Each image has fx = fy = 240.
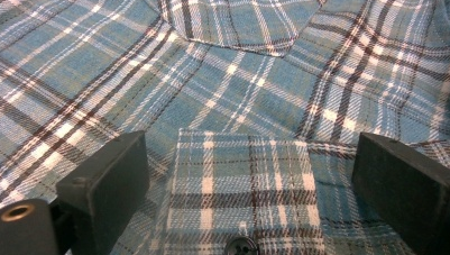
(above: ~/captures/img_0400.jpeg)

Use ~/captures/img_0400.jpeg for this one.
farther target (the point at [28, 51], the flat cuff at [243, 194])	point at [28, 51]
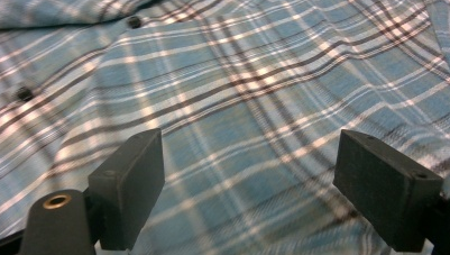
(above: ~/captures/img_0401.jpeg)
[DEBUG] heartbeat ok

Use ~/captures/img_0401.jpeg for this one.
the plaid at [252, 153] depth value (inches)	5
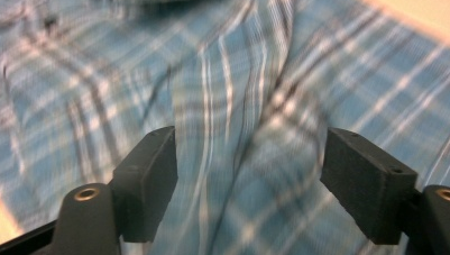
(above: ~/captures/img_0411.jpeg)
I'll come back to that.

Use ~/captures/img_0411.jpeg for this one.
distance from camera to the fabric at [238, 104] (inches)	6
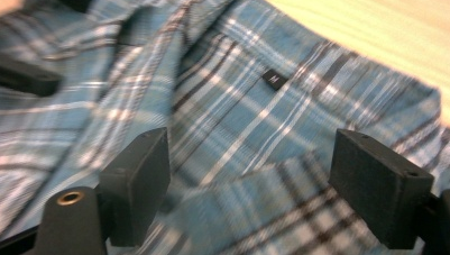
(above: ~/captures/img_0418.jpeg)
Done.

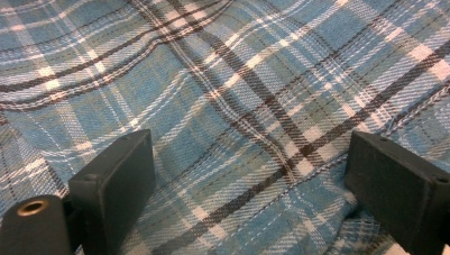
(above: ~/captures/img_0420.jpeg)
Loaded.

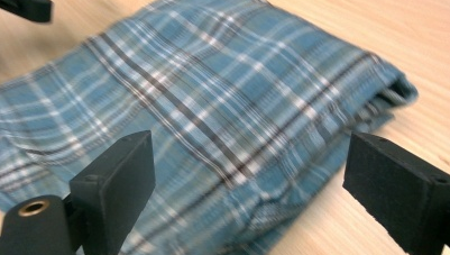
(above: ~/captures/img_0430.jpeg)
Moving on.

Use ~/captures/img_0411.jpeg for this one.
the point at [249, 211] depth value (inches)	5
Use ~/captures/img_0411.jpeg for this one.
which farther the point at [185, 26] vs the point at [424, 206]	point at [185, 26]
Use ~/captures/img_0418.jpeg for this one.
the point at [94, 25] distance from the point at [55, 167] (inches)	5
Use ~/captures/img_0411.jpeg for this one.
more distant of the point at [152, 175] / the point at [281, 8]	point at [281, 8]
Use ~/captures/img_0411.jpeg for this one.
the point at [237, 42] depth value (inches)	7
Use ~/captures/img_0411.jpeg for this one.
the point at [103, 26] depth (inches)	9
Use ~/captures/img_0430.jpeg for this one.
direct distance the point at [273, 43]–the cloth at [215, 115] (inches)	3
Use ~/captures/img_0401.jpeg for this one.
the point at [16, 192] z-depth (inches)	5
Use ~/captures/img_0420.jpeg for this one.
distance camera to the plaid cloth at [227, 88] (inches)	4
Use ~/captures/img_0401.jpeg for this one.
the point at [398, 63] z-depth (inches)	7
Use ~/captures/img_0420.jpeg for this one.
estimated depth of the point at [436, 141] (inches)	4
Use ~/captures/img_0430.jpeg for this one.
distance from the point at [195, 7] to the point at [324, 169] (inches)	7
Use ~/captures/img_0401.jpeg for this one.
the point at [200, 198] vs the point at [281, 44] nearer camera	point at [200, 198]
